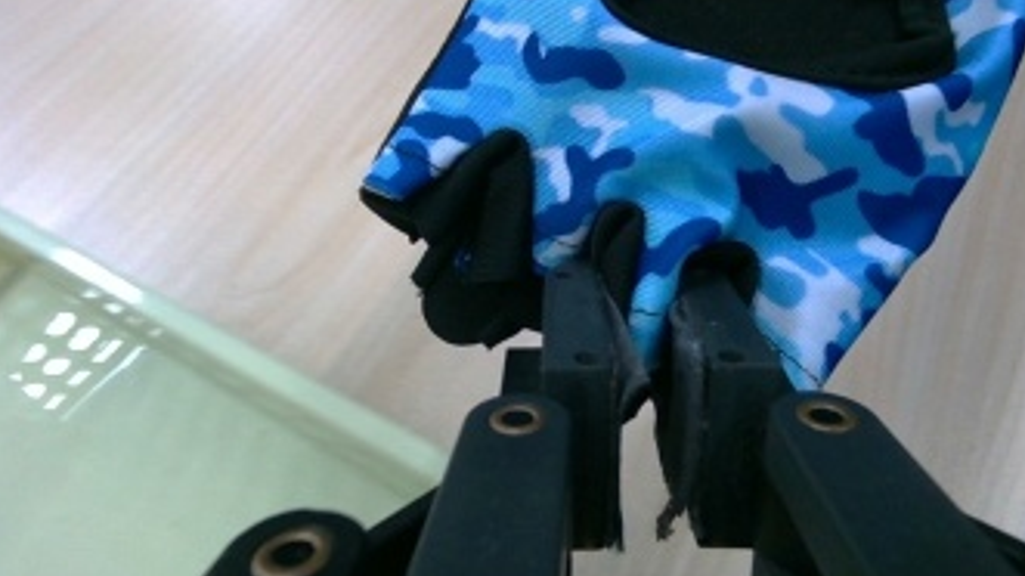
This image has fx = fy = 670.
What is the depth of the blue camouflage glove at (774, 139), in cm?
9.4
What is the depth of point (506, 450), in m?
0.06
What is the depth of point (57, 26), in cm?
36.2
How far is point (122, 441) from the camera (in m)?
0.22
